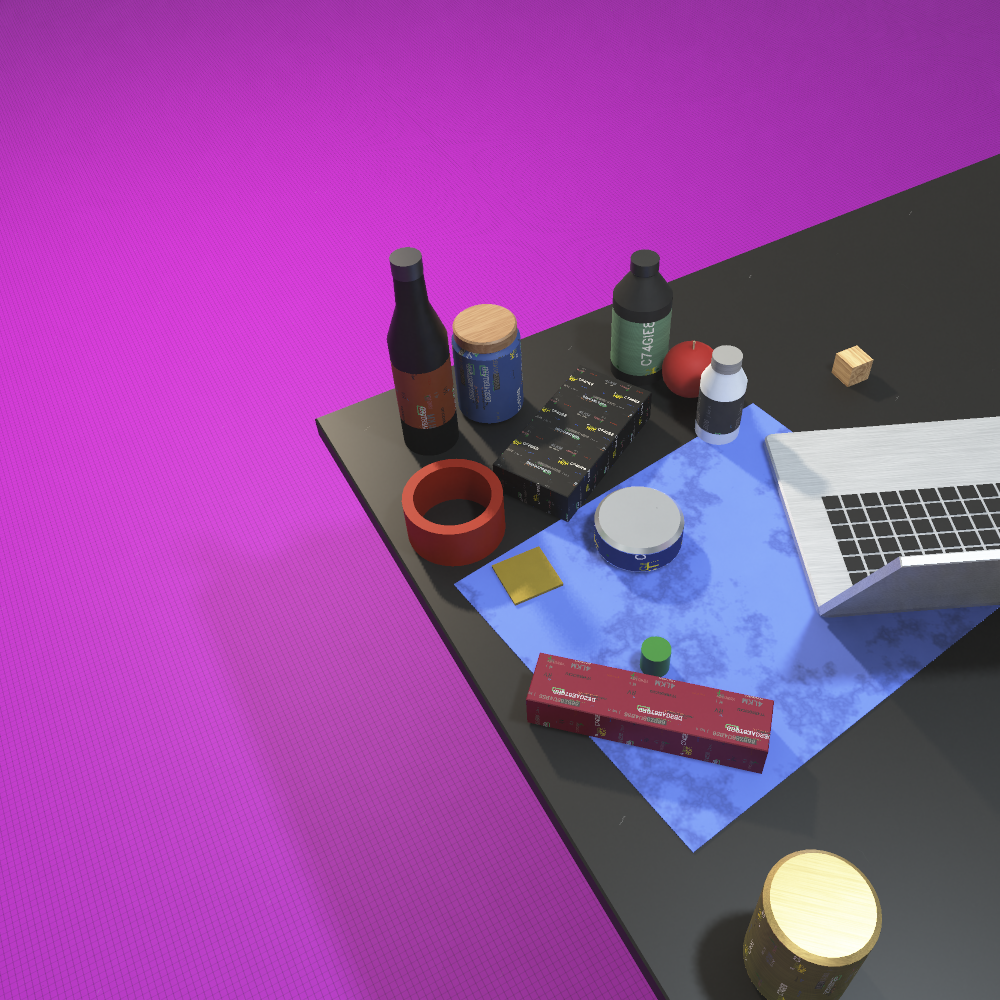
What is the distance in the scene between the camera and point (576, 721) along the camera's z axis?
0.844 metres

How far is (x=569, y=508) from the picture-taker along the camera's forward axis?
1001 mm

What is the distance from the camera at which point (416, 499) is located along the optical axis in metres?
1.002

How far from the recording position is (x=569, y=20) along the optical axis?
3.198m

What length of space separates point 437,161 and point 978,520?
2032mm

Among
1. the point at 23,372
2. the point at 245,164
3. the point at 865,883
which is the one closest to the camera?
the point at 865,883

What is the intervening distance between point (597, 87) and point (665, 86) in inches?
7.53

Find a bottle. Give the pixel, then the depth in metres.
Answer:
(641,321), 1.075 metres

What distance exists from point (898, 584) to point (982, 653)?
0.171m

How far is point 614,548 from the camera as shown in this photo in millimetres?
951

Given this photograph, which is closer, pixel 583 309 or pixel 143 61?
pixel 583 309

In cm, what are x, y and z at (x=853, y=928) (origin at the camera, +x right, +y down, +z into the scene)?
(22.1, 26.8, 63.9)

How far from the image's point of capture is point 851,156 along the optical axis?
259.0cm

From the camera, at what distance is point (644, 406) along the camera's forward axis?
3.525 feet

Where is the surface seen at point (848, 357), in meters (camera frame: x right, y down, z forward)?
(0.380, -0.156, 1.114)

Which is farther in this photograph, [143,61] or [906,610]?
[143,61]

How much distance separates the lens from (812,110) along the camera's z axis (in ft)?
9.029

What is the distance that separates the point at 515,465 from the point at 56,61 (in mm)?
2921
